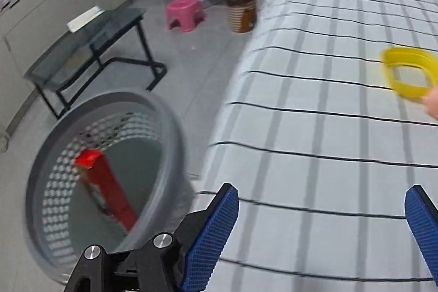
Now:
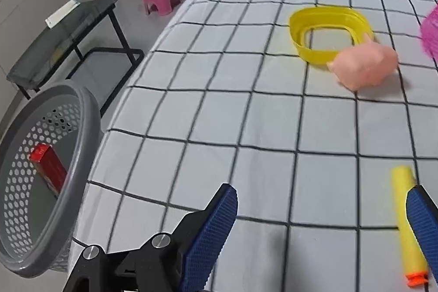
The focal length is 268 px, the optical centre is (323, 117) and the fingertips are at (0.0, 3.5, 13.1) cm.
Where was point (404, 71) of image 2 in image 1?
out of view
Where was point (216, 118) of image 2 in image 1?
[337, 137]
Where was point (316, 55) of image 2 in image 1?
[408, 89]
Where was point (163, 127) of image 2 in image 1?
[286, 142]
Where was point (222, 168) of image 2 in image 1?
[352, 178]
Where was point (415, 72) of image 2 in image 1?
out of view
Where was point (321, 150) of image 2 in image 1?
[427, 163]
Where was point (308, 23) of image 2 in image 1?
[391, 60]
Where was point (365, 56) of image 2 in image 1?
out of view
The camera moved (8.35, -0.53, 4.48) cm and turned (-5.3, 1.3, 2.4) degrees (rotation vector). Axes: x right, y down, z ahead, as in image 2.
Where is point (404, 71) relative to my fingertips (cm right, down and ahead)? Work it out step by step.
Match in image 1: out of view, so can't triangulate
Depth: about 21.8 cm
Right of the camera: about 6.9 cm
Down from the camera: about -4.0 cm
Offset = (right, down, depth) - fingertips = (6.9, -4.0, 21.8) - (0.0, 3.5, 13.1) = (6.9, -7.5, 8.7) cm
If I closed now, would that point be between the fingertips? no
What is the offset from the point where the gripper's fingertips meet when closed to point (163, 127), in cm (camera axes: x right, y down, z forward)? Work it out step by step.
Match in image 1: (286, 142)
Lens distortion: too large to triangulate
Depth: about 17.2 cm
Right of the camera: about -11.8 cm
Down from the camera: about 0.7 cm
Offset = (right, down, depth) - fingertips = (-11.8, 0.7, 17.2) - (0.0, 3.5, 13.1) = (-11.8, -2.8, 4.1) cm
If I closed now, would that point be between the fingertips? no
